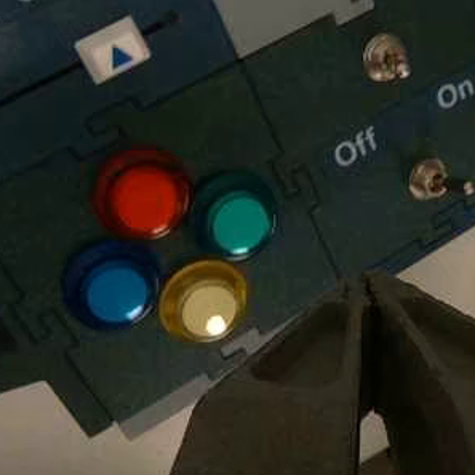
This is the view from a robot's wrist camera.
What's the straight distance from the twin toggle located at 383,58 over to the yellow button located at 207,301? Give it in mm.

~108 mm

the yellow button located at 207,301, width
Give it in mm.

~31 mm

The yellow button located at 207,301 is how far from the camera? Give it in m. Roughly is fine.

~0.25 m

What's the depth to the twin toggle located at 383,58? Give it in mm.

~252 mm

